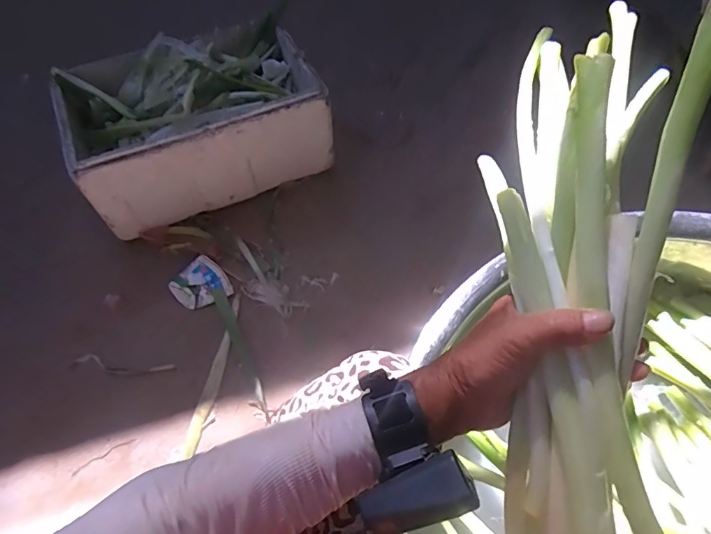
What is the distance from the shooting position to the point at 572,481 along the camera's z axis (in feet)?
0.92

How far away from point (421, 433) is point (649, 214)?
20.0cm

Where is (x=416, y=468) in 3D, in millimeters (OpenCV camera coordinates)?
(38, 127, 280)

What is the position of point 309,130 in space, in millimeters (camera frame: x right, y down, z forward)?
(-95, -279, 970)

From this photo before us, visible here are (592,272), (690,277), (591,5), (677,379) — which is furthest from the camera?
(591,5)

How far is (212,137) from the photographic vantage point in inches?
36.15

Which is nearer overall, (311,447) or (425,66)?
(311,447)

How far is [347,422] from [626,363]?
0.19 m

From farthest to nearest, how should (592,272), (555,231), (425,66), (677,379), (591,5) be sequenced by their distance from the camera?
(591,5), (425,66), (677,379), (555,231), (592,272)

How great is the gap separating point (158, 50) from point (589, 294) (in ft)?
3.75

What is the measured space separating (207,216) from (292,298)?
32.0 cm

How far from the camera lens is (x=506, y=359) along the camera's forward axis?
283mm

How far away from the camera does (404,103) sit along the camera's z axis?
125.2 cm

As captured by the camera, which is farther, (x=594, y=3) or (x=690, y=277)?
(x=594, y=3)

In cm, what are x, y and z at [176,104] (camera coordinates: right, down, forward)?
(-37.5, -33.6, 99.1)

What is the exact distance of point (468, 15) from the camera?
1667mm

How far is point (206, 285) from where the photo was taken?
0.88 metres

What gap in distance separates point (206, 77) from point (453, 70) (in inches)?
32.02

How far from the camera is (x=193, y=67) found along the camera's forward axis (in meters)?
1.06

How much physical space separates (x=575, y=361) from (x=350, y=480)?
0.16m

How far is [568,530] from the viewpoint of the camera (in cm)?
27.7

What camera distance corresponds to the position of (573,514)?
0.28m

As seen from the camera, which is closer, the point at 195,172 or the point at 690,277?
the point at 690,277
